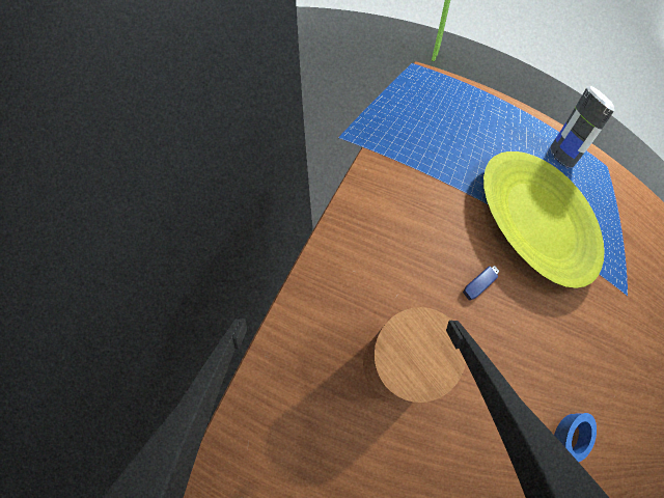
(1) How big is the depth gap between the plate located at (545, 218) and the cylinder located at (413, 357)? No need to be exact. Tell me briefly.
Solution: Approximately 115 mm.
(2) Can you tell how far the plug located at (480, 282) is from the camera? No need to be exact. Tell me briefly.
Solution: It's 226 mm away.
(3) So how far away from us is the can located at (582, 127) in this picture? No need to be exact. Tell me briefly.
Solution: That's 257 mm.
